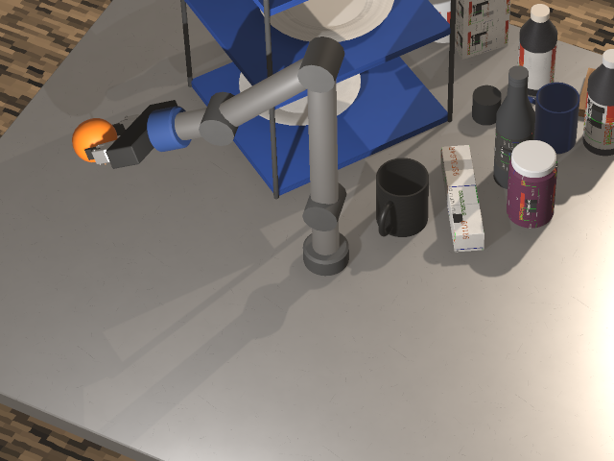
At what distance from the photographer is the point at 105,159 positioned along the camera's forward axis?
3.467 meters

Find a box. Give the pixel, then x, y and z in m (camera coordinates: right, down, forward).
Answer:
(462, 198), at (0.241, -0.050, 3.621)

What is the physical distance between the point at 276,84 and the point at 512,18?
1764mm

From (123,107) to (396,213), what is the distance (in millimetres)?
529

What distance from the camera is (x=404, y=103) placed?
12.452 feet

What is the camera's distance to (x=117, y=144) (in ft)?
11.297

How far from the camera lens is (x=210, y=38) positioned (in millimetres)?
3923

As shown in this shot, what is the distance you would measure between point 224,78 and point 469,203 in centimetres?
49.6

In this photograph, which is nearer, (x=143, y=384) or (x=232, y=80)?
(x=143, y=384)

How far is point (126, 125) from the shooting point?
3.540 m

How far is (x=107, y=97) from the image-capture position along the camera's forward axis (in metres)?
3.839

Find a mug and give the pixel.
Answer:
(402,198)

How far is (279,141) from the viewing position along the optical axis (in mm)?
3746

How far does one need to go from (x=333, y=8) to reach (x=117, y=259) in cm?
51.7

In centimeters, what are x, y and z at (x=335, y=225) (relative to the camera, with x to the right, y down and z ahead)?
(4.2, -0.8, 348.5)

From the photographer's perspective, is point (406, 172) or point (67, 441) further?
point (67, 441)

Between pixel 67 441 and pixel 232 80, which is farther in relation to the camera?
pixel 67 441

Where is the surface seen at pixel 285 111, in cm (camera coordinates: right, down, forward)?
(-3.5, -19.2, 378.2)

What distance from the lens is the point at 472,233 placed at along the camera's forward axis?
3.573m
